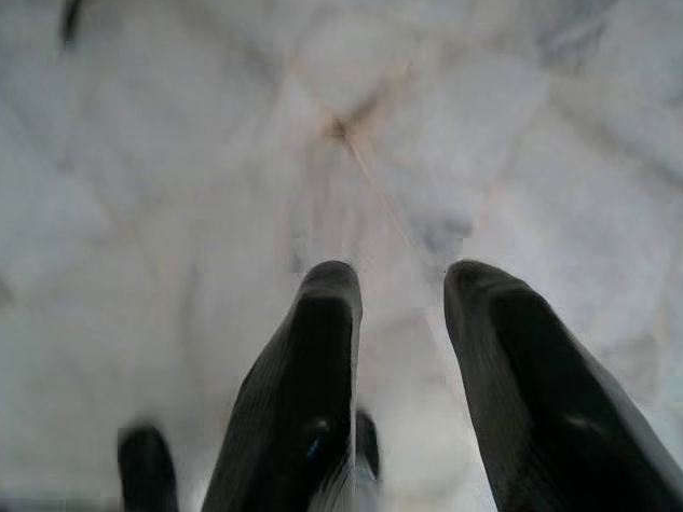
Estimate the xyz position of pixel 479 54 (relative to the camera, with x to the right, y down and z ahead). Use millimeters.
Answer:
(243, -356, 755)

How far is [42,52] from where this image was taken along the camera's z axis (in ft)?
2.718

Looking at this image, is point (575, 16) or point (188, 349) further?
point (575, 16)

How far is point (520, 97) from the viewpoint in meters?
0.734

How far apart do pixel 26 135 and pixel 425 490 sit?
91.8 cm

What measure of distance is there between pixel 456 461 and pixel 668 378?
32.4 centimetres

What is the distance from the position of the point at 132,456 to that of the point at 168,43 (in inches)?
28.39

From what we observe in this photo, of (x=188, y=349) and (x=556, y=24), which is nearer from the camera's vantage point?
(x=188, y=349)

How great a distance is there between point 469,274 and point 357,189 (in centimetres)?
60.3

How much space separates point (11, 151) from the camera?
0.800 m

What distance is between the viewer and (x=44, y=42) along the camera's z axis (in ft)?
2.728

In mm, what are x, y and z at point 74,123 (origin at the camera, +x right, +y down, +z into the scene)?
(-500, -249, 801)

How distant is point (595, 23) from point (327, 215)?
0.618 metres

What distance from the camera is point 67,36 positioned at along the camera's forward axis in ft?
2.649

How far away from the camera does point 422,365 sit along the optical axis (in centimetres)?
62.2

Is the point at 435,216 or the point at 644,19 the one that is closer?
the point at 435,216

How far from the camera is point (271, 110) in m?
0.751

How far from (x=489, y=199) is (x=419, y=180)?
4.42 inches

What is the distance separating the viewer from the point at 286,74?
2.518ft

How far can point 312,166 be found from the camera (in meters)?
0.701

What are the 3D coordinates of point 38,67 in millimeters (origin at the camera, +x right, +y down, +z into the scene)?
(-585, -364, 824)
